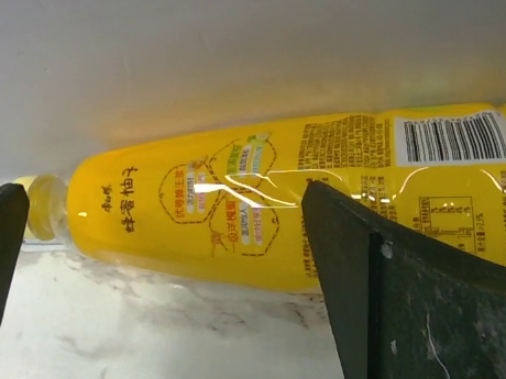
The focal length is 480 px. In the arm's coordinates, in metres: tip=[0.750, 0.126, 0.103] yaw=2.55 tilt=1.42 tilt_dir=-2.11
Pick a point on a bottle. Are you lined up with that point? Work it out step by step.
Bottle: pixel (177, 205)
Spot straight below the gripper: (183, 214)
Offset right in the picture ≈ -0.002 m
Offset up in the picture ≈ 0.003 m
Picture right, in the arm's axes = (cos(yaw), sin(yaw)) = (cos(2.55), sin(2.55)) = (-0.830, 0.558)
Picture up, in the arm's axes = (-sin(yaw), cos(yaw)) = (-0.558, -0.830)
Move = offset right × picture right + offset up × picture up = -0.002 × (-0.830, 0.558) + 0.003 × (-0.558, -0.830) = (0.000, -0.004) m
Goal = tip + move = (0.750, 0.126) + (0.000, -0.004) = (0.750, 0.122) m
Distance to move = √(0.000² + (-0.004)²) = 0.004 m
Lined up (within 0.02 m)? 0.004 < 0.02, so yes
